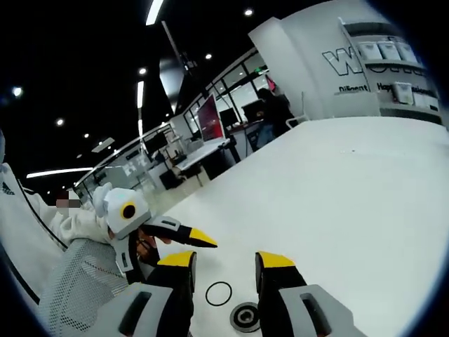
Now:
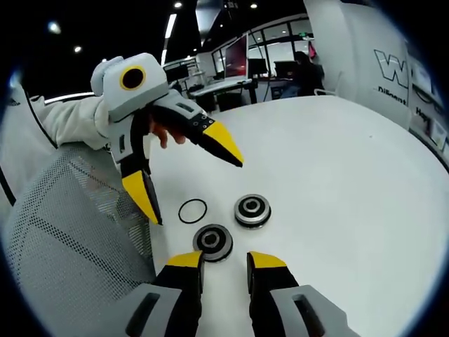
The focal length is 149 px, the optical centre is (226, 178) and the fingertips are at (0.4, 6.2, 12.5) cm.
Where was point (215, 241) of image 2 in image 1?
[250, 317]
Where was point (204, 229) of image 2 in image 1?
[237, 309]
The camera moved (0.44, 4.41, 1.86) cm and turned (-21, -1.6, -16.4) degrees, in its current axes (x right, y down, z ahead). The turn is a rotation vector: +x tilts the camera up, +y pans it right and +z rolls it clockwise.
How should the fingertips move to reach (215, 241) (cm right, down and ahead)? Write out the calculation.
Same point in image 1: (250, 317)
Lens distortion: too large to triangulate
Depth: about 14.2 cm
Right of the camera: about -1.2 cm
Down from the camera: about 6.4 cm
Offset = (right, down, depth) - fingertips = (-1.2, 6.4, 14.2) - (0.4, 6.2, 12.5) = (-1.6, 0.2, 1.7) cm
Is that point where the fingertips would close? no
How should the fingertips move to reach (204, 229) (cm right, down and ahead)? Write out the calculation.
Same point in image 1: (237, 309)
Lens distortion: too large to triangulate
Depth: about 15.6 cm
Right of the camera: about -2.4 cm
Down from the camera: about 5.6 cm
Offset = (right, down, depth) - fingertips = (-2.4, 5.6, 15.6) - (0.4, 6.2, 12.5) = (-2.8, -0.6, 3.1) cm
Is that point where the fingertips would close? no
